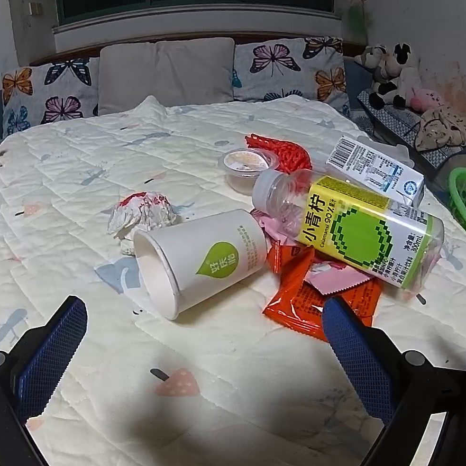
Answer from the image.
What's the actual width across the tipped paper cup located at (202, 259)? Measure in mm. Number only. 55
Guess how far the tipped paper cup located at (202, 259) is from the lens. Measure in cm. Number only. 18.2
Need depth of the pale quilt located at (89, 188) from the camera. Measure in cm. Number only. 36.5
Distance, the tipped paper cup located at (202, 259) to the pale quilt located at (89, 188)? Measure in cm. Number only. 24.4
